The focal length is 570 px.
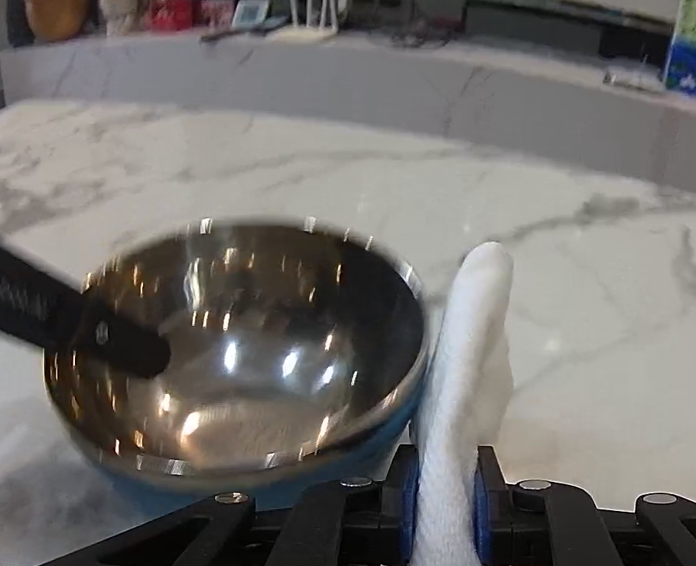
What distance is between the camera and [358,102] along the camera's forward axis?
4.989 feet

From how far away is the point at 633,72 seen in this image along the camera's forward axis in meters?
1.366

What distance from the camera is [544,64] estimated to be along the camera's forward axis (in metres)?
1.390

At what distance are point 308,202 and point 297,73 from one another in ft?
4.147

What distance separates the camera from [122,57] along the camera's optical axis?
1.806 metres

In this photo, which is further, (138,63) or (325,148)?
(138,63)

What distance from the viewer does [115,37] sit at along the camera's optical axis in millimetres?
1906

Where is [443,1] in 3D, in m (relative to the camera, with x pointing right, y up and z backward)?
(0.254, 0.843, -1.546)

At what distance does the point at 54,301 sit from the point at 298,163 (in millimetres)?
368

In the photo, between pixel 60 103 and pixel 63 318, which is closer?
pixel 63 318

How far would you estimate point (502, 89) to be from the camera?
1336 millimetres

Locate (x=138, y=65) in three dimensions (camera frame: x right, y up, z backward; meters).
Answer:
(-0.744, 0.745, -1.789)

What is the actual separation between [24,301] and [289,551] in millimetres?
91

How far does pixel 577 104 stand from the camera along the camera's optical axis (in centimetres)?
126.8

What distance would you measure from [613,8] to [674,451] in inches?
59.39

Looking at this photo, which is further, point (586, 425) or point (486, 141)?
point (486, 141)

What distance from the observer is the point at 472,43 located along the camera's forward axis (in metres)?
1.548

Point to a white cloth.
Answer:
(469, 342)
